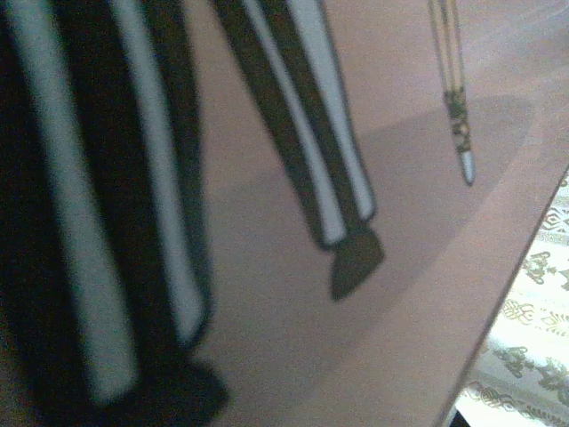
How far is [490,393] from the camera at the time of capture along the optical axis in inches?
20.37

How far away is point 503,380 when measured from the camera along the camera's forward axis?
508 mm

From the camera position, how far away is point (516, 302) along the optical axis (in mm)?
503

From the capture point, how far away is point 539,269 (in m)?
0.488

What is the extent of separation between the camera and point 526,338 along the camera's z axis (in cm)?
49.3

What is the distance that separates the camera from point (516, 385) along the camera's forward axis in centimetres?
49.8

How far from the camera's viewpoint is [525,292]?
496 mm

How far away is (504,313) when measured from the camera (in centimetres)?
51.2

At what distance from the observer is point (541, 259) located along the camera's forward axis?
48.7cm
